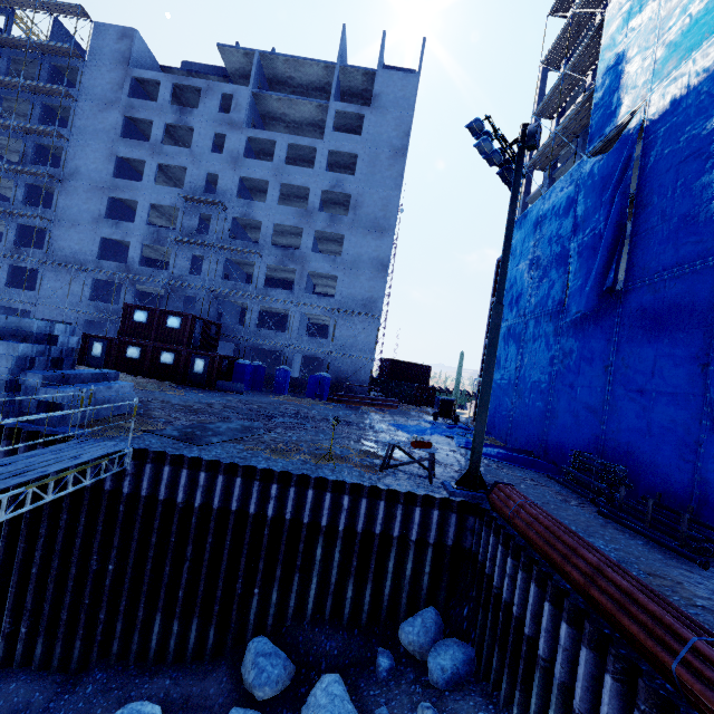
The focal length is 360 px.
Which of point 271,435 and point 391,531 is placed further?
point 271,435

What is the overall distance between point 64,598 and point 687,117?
81.1 feet

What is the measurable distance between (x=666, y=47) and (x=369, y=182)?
77.5ft

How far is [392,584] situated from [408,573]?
55 centimetres

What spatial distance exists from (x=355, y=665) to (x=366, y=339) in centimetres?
2656

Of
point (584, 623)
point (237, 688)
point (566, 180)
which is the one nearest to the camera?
point (584, 623)

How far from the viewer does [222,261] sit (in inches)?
1340

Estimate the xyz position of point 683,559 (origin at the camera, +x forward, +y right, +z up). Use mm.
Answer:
(8250, 7541, -4679)

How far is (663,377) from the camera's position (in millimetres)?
11719

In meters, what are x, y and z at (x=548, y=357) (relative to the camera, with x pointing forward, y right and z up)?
(18.92, 10.14, -0.03)

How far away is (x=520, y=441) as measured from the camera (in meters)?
20.4

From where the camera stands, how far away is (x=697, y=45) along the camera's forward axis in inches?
492

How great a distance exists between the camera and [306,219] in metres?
34.2

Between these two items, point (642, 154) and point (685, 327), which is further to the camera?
point (642, 154)

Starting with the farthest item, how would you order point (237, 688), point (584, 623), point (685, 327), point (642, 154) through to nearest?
1. point (642, 154)
2. point (685, 327)
3. point (237, 688)
4. point (584, 623)

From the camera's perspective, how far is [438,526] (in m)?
9.91

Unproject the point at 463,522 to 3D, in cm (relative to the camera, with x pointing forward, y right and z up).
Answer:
(993, 296, -461)

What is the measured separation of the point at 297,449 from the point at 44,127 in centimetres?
4097

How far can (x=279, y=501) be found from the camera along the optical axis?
992cm

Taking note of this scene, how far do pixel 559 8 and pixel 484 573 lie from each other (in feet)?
124

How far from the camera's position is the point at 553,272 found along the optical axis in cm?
1978

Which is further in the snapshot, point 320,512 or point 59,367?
point 59,367

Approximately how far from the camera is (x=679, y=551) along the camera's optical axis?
830cm
